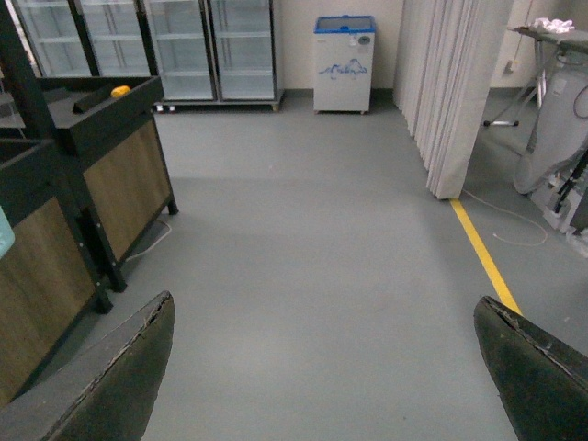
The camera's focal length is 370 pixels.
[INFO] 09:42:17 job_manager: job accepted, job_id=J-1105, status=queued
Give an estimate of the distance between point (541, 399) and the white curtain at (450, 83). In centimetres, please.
208.2

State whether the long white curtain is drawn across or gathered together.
Gathered together

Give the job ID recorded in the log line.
The job ID is J-1105.

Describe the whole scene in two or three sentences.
A room with a smooth grey floor is seen between two dark gripper fingers. Dark-framed furniture with wooden panels stands on the left, and a long white curtain hangs on the right near a yellow line on the floor. Glass-fronted cabinets and a white chest with a blue top stand against the back wall.

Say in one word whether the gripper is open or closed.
Open

